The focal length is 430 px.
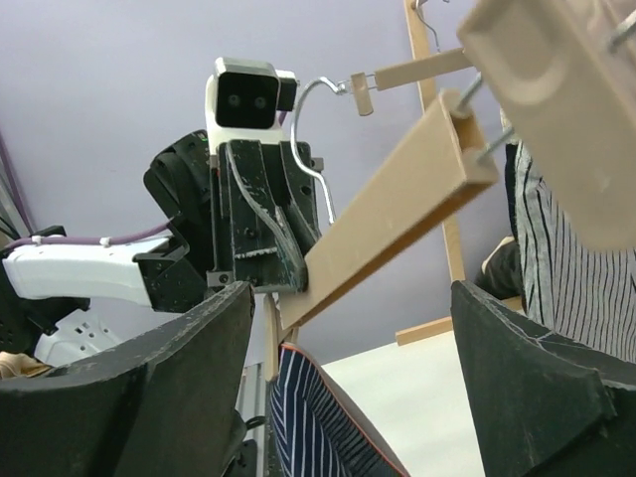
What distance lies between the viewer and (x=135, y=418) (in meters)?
0.07

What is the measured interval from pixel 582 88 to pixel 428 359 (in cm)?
72.3

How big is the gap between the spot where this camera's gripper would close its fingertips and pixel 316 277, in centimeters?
5.4

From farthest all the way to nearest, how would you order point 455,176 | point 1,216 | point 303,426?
point 1,216 > point 303,426 > point 455,176

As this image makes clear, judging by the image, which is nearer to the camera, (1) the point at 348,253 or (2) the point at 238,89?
(1) the point at 348,253

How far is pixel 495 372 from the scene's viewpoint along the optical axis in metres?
0.10

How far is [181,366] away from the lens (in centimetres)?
9.1

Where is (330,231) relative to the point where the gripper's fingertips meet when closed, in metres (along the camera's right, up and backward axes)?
(-0.006, 0.020, -0.034)

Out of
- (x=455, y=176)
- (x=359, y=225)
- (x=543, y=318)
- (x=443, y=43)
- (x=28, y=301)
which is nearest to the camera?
(x=455, y=176)

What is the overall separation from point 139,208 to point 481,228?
635 millimetres

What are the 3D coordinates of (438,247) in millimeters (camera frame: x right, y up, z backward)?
(240, -19, -834)

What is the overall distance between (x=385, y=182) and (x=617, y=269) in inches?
8.10

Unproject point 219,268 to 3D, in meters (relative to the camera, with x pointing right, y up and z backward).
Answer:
(-0.064, -0.020, -0.288)

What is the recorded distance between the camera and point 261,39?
27.39 inches

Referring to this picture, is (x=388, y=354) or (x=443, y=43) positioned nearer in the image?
(x=443, y=43)

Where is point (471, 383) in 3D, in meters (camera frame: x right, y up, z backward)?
(0.044, -0.042, -0.120)

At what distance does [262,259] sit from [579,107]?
20.5cm

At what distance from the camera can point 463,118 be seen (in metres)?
0.11

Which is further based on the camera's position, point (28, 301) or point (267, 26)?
point (267, 26)

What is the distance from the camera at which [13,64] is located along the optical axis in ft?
2.25

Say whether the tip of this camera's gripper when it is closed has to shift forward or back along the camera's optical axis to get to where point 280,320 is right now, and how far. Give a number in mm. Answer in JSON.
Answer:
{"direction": "forward", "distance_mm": 120}

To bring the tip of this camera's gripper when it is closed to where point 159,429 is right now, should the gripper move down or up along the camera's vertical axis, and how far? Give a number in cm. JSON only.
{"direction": "down", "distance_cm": 1.8}

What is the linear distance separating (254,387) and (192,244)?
0.51m

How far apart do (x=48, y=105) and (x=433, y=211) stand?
770mm

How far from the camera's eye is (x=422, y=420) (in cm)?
61.3

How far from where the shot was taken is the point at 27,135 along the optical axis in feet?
2.36

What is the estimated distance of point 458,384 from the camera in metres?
0.66
